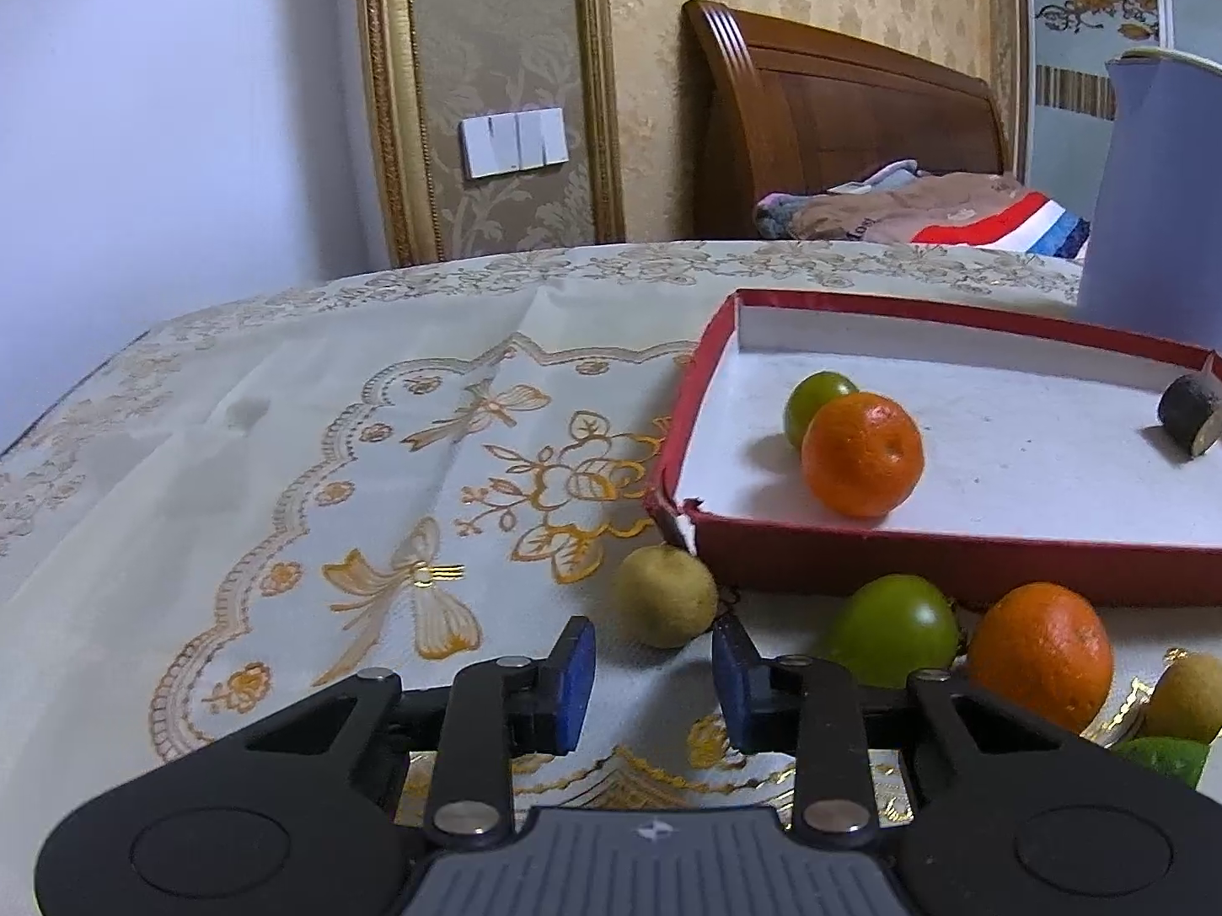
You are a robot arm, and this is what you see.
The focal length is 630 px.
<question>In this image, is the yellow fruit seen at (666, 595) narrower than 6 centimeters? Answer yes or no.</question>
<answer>Yes</answer>
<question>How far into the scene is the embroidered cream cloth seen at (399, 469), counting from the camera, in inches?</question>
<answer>Close to 10 inches.</answer>
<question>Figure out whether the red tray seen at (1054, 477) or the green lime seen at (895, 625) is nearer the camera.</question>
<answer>It's the green lime.</answer>
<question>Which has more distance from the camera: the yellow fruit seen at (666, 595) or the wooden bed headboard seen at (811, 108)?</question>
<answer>The more distant is the wooden bed headboard.</answer>
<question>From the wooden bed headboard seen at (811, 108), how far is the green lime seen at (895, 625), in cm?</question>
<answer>Estimated: 134 centimeters.</answer>
